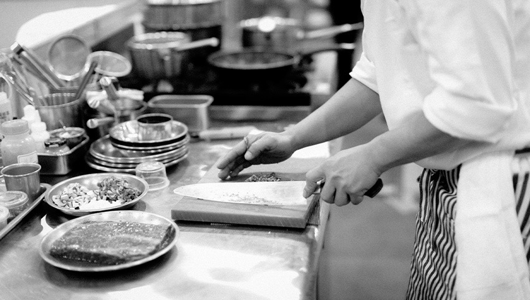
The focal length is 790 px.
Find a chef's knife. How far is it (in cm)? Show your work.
Position in the image: (255, 192)
Opposite edges: (173, 192), (377, 192)
Span in pixels = 377 - 173 = 204 px
Physical span ≈ 37.9 cm
Distance from the camera = focal length · physical span / span in pixels = 790 · 37.9 / 204 = 146.8 cm
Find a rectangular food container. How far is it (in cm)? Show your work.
Position in the image: (184, 109)
Opposite edges: (148, 101), (209, 115)
Span in pixels = √((209 - 148)² + (115 - 101)²) = 63 px
Physical span ≈ 14.9 cm
Distance from the camera = focal length · physical span / span in pixels = 790 · 14.9 / 63 = 186.8 cm
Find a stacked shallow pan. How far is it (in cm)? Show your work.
Position in the image: (136, 149)
Opposite edges: (86, 154), (189, 140)
Span in pixels = √((189 - 86)² + (154 - 140)²) = 104 px
Physical span ≈ 21.7 cm
Distance from the camera = focal length · physical span / span in pixels = 790 · 21.7 / 104 = 164.8 cm
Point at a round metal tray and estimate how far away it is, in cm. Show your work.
Position in the image: (106, 218)
Opposite edges: (38, 249), (177, 227)
Span in pixels = √((177 - 38)² + (249 - 227)²) = 141 px
Physical span ≈ 24.4 cm
Distance from the camera = focal length · physical span / span in pixels = 790 · 24.4 / 141 = 136.7 cm
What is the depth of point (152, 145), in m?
1.652
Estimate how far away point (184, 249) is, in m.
1.349
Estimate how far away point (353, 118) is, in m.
1.526
